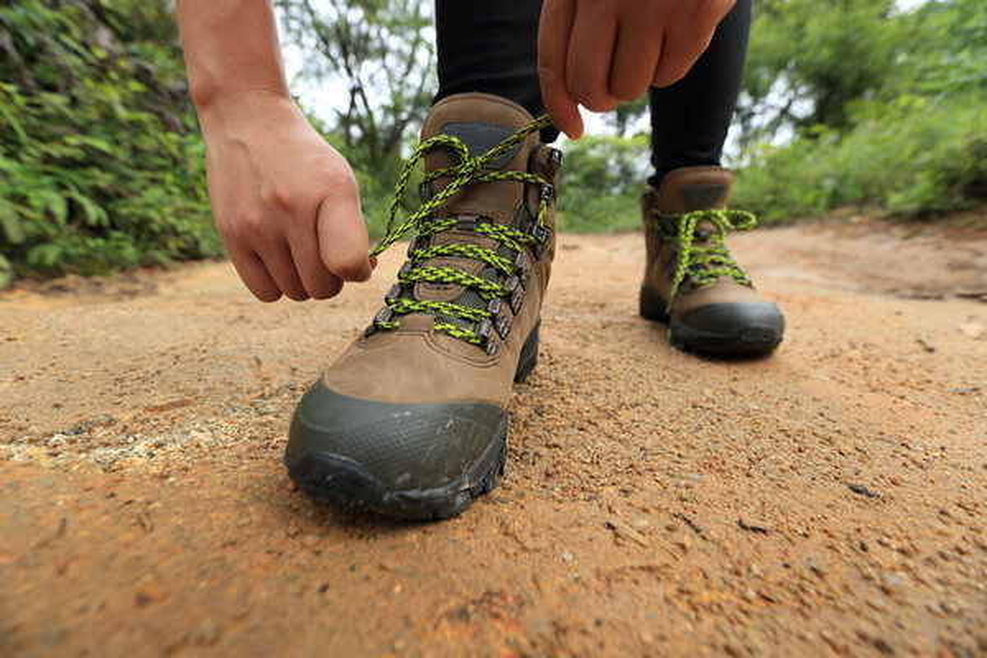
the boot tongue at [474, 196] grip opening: 7 cm
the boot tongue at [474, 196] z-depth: 37 cm
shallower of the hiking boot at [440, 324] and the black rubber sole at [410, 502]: The black rubber sole
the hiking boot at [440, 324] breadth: 9 cm
